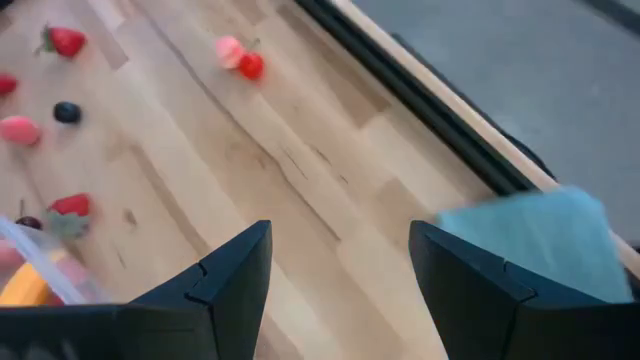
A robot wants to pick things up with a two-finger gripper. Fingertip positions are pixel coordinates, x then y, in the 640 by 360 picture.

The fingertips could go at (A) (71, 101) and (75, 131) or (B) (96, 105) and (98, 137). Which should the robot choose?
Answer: A

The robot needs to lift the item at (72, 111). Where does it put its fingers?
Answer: [[52, 127], [92, 105]]

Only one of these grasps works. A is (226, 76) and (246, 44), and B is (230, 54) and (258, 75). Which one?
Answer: A

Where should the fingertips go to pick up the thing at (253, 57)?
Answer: [[232, 91], [242, 34]]

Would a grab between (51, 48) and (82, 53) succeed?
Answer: Yes

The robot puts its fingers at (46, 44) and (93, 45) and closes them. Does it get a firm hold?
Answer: Yes

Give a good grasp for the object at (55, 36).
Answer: [[51, 64], [86, 26]]

